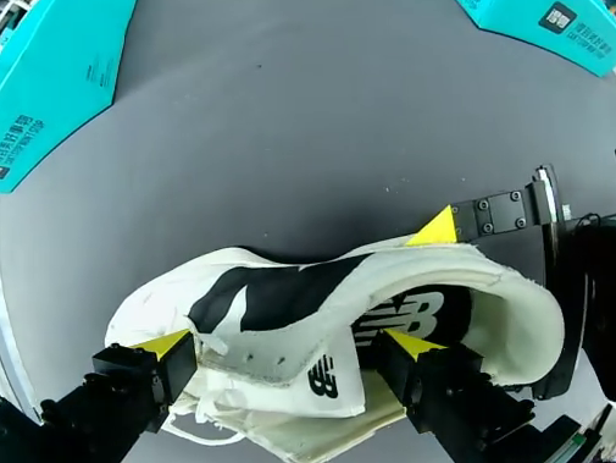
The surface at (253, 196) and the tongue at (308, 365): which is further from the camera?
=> The surface at (253, 196).
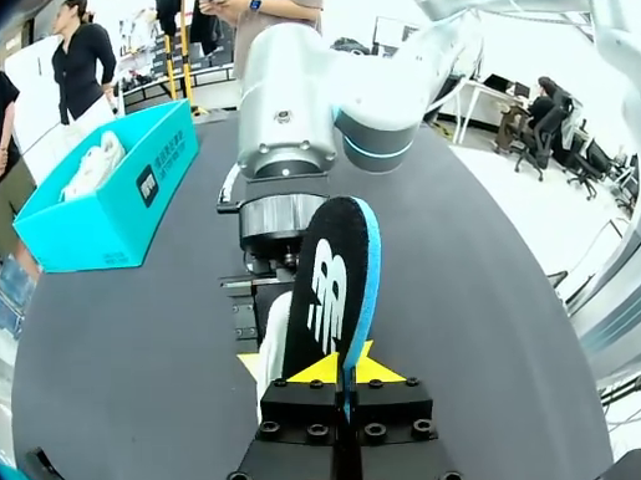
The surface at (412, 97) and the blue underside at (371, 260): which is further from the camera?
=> The surface at (412, 97).
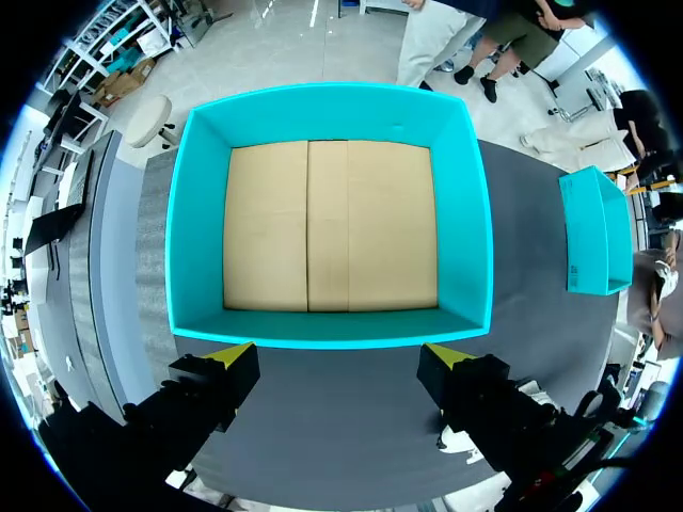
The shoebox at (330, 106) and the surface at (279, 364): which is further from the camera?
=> The surface at (279, 364).
